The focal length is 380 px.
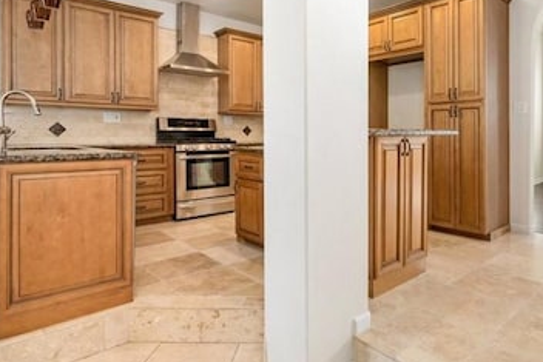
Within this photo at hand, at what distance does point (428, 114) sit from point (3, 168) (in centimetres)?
331

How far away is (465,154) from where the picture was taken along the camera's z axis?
11.0 ft

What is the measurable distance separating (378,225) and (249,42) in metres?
3.79

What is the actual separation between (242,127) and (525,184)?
12.1ft

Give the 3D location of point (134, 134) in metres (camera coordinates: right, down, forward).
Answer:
(-1.56, -0.57, 4.74)

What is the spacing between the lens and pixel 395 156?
2.26m

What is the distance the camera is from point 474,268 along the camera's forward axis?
2.59 m

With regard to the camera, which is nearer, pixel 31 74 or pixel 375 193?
pixel 375 193

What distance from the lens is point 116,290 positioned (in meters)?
2.30

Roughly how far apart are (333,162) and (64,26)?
3.48 metres

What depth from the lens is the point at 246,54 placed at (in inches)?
203

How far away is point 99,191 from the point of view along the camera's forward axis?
2234 mm

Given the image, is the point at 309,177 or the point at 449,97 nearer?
the point at 309,177

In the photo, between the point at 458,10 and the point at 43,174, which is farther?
the point at 458,10

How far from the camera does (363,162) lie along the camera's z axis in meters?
1.80

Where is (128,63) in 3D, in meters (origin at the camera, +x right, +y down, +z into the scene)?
(-1.49, -1.29, 4.28)

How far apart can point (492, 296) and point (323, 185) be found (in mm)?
1375

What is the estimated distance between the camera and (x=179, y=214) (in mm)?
4442

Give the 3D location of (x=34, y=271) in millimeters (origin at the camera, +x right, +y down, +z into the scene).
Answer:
(-1143, 438, 2096)

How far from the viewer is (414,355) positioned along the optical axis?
162 cm

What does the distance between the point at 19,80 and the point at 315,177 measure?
3.39 m

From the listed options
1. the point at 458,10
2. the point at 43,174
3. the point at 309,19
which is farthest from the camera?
the point at 458,10

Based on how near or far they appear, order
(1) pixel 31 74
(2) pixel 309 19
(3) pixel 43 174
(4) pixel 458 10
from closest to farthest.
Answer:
1. (2) pixel 309 19
2. (3) pixel 43 174
3. (4) pixel 458 10
4. (1) pixel 31 74
